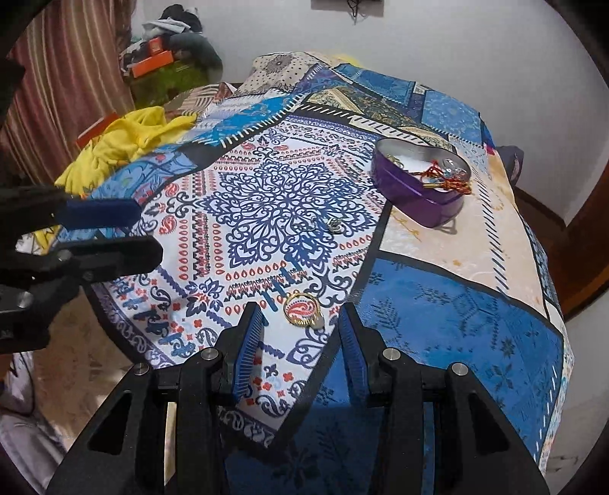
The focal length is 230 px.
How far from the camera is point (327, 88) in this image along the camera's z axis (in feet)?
1.24

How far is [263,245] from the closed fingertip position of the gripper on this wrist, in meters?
0.06

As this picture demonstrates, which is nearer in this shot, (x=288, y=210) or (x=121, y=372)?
(x=121, y=372)

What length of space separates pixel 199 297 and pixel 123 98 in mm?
1914

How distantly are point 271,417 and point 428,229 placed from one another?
0.17m

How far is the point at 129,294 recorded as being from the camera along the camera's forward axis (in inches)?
4.37

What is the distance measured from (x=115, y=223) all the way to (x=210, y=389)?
0.381 ft

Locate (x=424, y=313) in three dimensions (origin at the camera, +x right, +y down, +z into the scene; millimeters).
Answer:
(73, 35, 116)

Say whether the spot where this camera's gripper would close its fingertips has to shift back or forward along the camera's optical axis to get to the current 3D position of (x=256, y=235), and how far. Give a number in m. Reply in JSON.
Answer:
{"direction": "forward", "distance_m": 0.036}

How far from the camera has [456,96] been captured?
35.52 inches

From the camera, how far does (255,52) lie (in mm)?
1134

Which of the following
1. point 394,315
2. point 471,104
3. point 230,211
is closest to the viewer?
point 394,315

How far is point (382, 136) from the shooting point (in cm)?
26.0

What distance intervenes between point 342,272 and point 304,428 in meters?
0.09

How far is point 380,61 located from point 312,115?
1212 mm

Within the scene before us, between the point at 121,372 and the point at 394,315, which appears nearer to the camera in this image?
the point at 121,372

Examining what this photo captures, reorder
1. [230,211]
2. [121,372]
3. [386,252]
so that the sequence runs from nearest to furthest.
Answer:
[121,372], [386,252], [230,211]

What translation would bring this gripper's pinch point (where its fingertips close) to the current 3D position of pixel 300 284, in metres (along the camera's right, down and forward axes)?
(0.002, -0.017, 0.009)

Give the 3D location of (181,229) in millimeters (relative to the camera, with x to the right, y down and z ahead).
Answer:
(-77, -16, 145)

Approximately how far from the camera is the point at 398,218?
170 millimetres

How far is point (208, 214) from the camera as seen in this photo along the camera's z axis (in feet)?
0.53

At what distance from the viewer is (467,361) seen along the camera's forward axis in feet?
0.30

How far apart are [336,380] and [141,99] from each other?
76.49 inches

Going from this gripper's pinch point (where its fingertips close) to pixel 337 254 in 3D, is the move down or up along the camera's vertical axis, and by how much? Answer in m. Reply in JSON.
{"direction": "up", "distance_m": 0.035}

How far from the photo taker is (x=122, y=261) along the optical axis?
0.264 feet

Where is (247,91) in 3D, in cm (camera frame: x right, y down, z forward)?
(-13.2, -43.7, 52.5)

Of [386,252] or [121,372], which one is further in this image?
[386,252]
